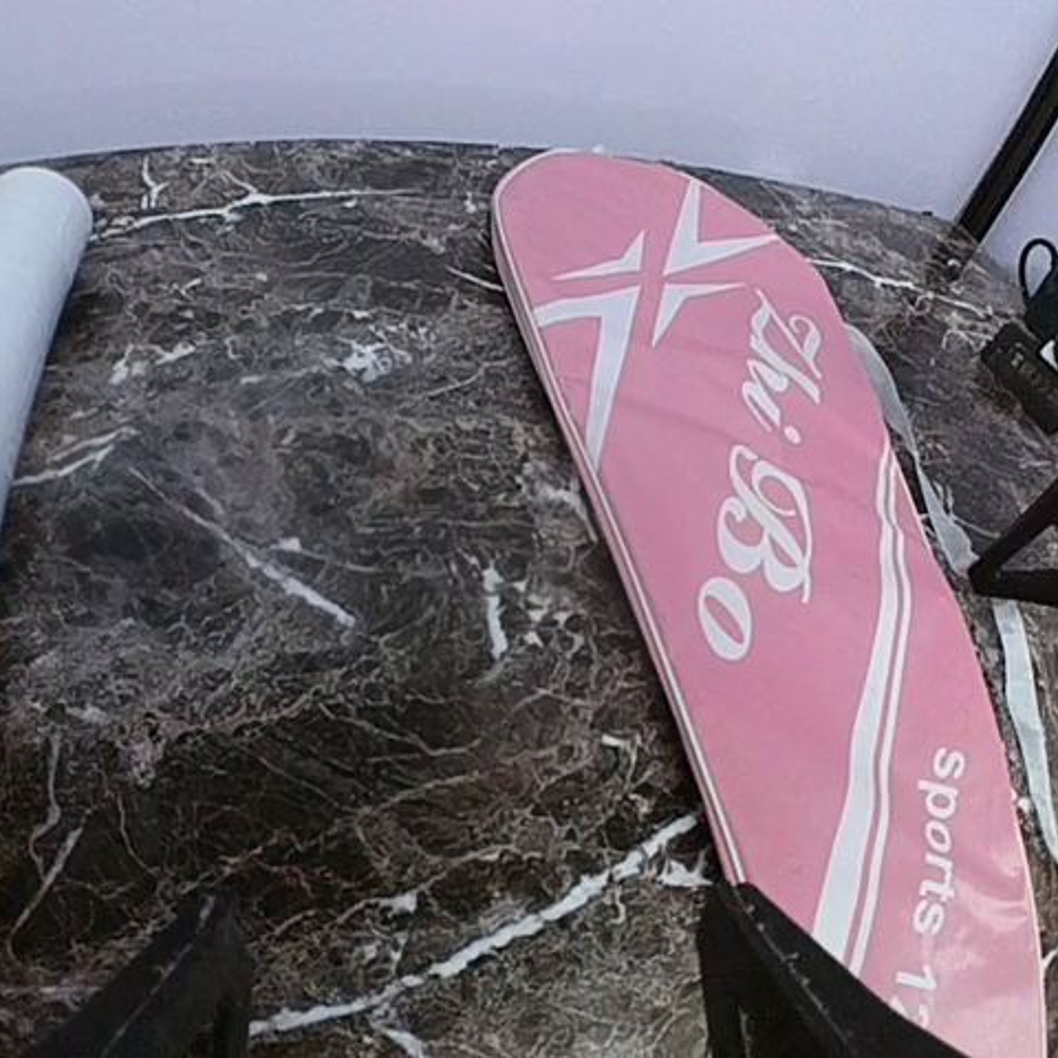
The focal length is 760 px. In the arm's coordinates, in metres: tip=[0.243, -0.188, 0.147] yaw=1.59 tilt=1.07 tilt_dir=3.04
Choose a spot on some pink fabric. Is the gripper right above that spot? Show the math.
Pink fabric: at (695, 362)
Going straight down, the gripper lands at: (382, 980)
Gap right in the image ≈ 0.141 m
Gap up in the image ≈ 0.270 m
Image right, in the arm's axes = (cos(yaw), sin(yaw)) = (cos(1.59), sin(1.59)) = (-0.019, 1.000)
Image up, in the arm's axes = (-sin(yaw), cos(yaw)) = (-1.000, -0.019)
Move = gap right × image right + gap up × image up = 0.141 × (-0.019, 1.000) + 0.270 × (-1.000, -0.019) = (-0.273, 0.136) m
Target = tip + move = (0.243, -0.188) + (-0.273, 0.136) = (-0.030, -0.052) m
Length of the move = √((-0.273)² + 0.136²) = 0.305 m
Lined up (within 0.02 m)? 0.305 ≥ 0.02, so no
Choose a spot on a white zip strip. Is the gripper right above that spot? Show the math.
White zip strip: at (1019, 682)
Going straight down, the gripper lands at: (382, 980)
Gap right in the image ≈ 0.317 m
Gap up in the image ≈ 0.109 m
Image right, in the arm's axes = (cos(yaw), sin(yaw)) = (cos(1.59), sin(1.59)) = (-0.019, 1.000)
Image up, in the arm's axes = (-sin(yaw), cos(yaw)) = (-1.000, -0.019)
Move = gap right × image right + gap up × image up = 0.317 × (-0.019, 1.000) + 0.109 × (-1.000, -0.019) = (-0.115, 0.315) m
Target = tip + move = (0.243, -0.188) + (-0.115, 0.315) = (0.128, 0.127) m
Length of the move = √((-0.115)² + 0.315²) = 0.335 m
Lined up (within 0.02 m)? 0.335 ≥ 0.02, so no
